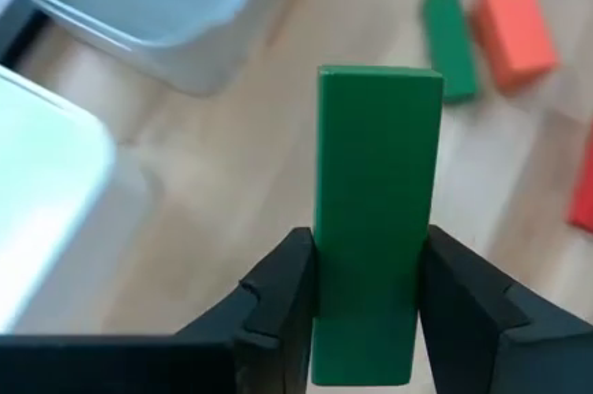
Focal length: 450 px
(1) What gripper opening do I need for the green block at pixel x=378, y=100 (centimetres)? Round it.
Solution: 2 cm.
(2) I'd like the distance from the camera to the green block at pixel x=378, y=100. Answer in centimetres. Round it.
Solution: 9 cm.
